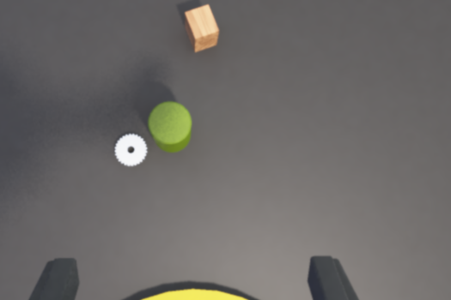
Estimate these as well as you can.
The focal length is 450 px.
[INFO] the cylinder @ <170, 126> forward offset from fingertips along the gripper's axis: 8.4 in
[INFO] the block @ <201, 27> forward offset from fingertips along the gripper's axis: 11.5 in
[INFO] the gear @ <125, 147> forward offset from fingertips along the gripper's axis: 9.7 in
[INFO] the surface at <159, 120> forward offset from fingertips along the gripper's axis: 8.5 in
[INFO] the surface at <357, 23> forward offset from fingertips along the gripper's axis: 13.2 in
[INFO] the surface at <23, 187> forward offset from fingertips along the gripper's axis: 9.1 in
